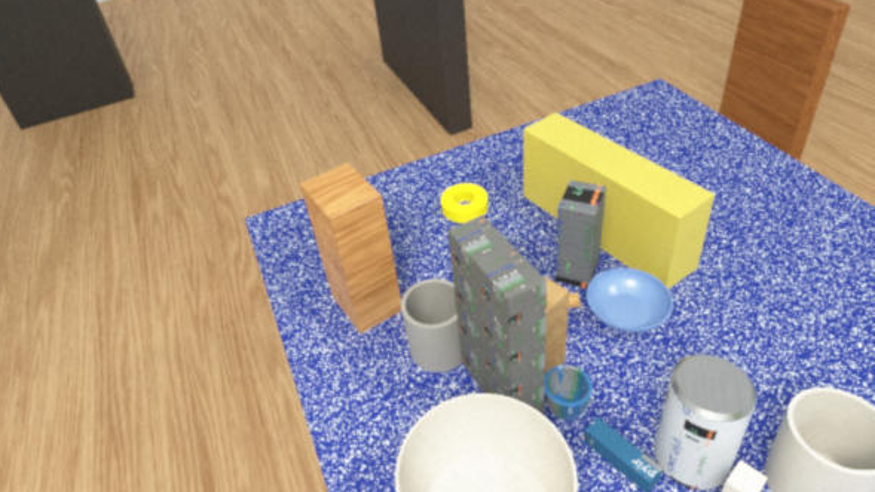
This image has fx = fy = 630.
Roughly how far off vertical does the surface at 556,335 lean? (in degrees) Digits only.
0
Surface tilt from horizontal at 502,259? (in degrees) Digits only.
0
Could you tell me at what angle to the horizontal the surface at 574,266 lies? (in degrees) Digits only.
90
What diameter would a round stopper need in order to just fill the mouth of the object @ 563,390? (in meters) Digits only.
0.041
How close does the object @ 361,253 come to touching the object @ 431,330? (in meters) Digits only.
0.039
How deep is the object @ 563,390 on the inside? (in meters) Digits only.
0.033
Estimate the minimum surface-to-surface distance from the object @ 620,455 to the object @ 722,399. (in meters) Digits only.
0.007
